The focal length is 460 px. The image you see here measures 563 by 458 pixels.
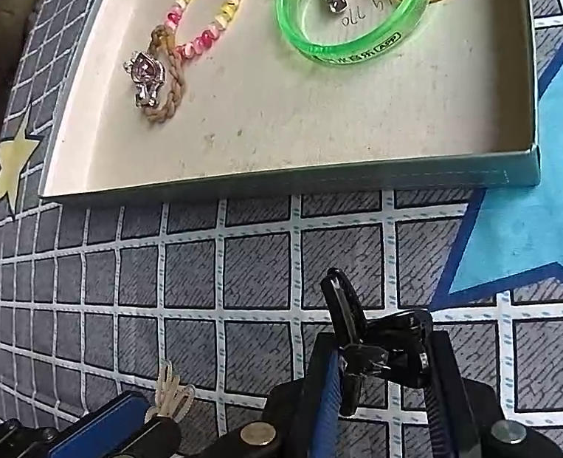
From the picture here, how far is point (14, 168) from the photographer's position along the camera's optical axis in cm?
40.3

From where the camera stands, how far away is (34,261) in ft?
1.10

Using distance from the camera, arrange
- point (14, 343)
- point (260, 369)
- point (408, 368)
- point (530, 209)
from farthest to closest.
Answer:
point (14, 343) → point (260, 369) → point (530, 209) → point (408, 368)

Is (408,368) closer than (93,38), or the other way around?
(408,368)

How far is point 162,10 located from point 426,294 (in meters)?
0.27

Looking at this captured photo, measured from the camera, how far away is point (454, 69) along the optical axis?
16.6cm

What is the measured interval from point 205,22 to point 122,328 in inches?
7.37

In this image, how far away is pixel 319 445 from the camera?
75mm

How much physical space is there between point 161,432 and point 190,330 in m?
0.07

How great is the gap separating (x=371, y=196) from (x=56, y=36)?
41.7 cm

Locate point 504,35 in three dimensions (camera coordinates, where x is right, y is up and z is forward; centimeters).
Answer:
(8.7, 8.0, 15.6)

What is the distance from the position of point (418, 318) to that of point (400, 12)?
4.78 inches

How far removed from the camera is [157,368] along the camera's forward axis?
0.23 m

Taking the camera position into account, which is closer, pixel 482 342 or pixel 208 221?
pixel 482 342

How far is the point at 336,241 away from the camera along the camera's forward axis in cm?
18.5

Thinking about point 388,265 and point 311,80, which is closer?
point 388,265

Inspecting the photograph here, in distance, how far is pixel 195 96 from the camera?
0.810 ft

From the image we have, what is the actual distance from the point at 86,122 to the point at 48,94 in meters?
0.13

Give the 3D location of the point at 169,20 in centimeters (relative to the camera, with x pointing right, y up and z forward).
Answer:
(-7.9, 13.4, 27.0)

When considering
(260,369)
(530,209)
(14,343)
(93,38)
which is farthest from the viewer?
(14,343)

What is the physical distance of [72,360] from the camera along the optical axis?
0.28m

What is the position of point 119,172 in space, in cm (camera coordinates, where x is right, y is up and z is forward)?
(-10.5, 3.5, 27.8)

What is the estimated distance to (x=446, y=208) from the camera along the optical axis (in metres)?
0.16
